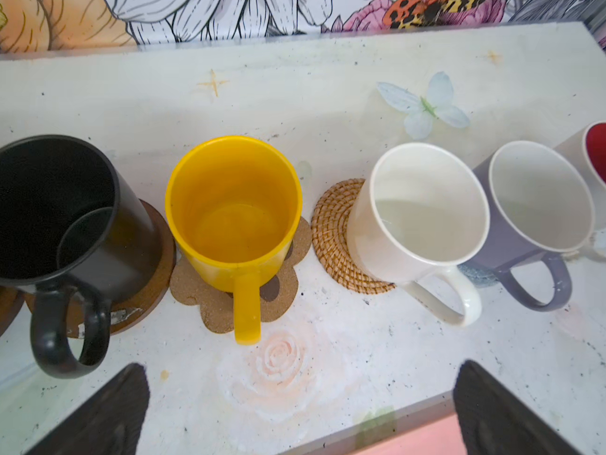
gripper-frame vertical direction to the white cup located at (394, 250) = down
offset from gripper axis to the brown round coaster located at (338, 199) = right: 3.8 centimeters and down: 5.0 centimeters
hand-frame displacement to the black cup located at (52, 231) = left: 18.2 centimeters, down: 3.5 centimeters and forward: 14.2 centimeters
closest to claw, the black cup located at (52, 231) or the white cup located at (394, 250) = the white cup
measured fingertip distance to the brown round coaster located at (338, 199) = 22.9 centimeters
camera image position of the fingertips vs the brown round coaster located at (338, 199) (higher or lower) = lower
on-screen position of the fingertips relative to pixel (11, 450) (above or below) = above
